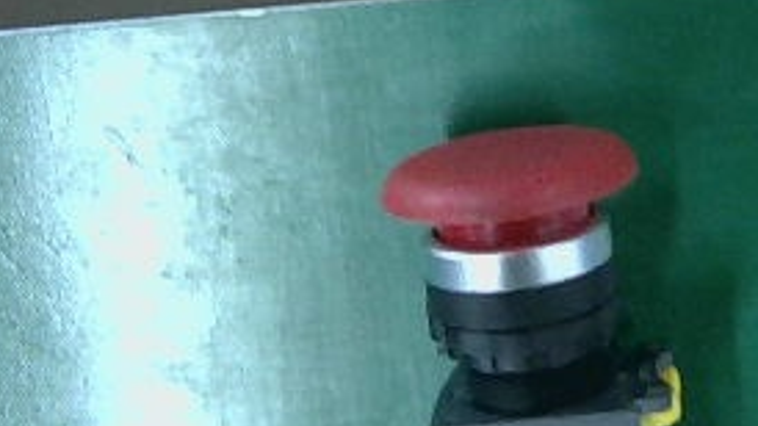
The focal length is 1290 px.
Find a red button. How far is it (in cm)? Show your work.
Pixel: (521, 186)
Edges: (382, 197), (628, 180)
Size in the image = √((628 - 382)² + (197 - 180)²) = 247 px
True size ≈ 4.0 cm
Depth = focal length · true size / size in the image = 1290 · 4.0 / 247 = 20.9 cm
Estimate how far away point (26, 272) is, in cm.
22.7
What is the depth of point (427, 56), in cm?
21.6
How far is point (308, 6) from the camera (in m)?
0.217
